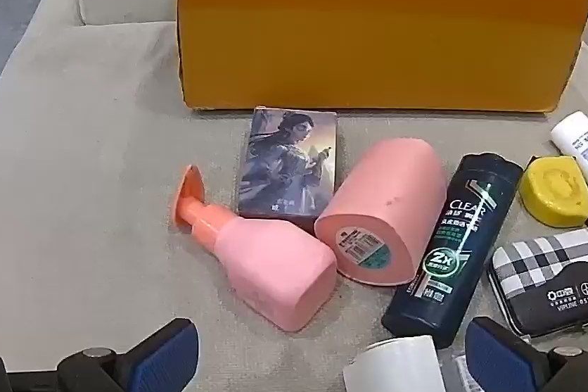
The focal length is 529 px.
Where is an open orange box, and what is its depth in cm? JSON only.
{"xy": [385, 33], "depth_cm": 32.2}
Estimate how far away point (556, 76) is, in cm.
36.0
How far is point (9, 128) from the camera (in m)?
0.344
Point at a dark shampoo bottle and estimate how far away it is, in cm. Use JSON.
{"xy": [451, 249], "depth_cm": 27.6}
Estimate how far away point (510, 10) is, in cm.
31.7
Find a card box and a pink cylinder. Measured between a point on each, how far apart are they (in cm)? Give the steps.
Card box: pixel (290, 164), depth ≈ 30.8 cm
Pink cylinder: pixel (377, 218), depth ≈ 24.8 cm
Offset in the image plane ≈ 5.5 cm
Depth offset = 30.8 − 24.8 = 6.0 cm
Distance = √(offset in the image plane² + depth offset²) = √(5.5² + 6.0²) = 8.1 cm
